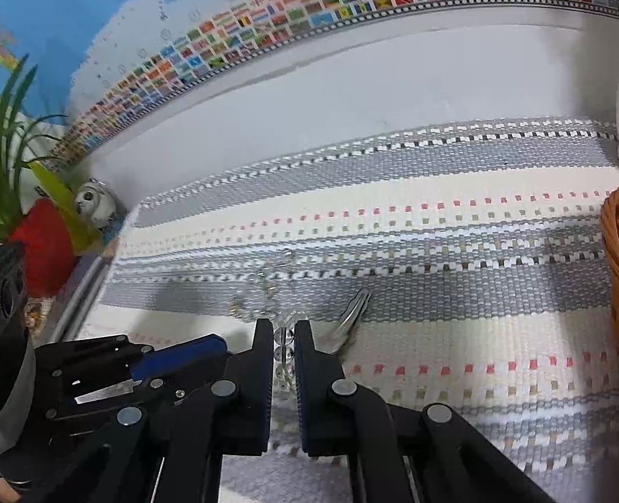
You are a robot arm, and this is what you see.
### The surface at [410, 235] is how far from the camera? Tell me briefly.
21.3 centimeters or so.

### Need the farther of the surface at [330, 273] and the surface at [246, 93] from the camera. Answer in a sentence.
The surface at [246, 93] is more distant.

### For my depth test, please say which of the surface at [208, 29] and the surface at [78, 170] is the farther object. Tell me briefly.
Looks like the surface at [78, 170].

### How much distance separates the camera from the surface at [75, 86]? Answer in a sentence.
I'd say 27.9 centimeters.

### What's the straight distance from the surface at [75, 86] over to the surface at [78, 170]? Tell me briefly.
Somewhere around 19.2 centimeters.

### What's the distance to the surface at [497, 418] from the camera position? Tell me briefly.
11.7 centimeters from the camera.

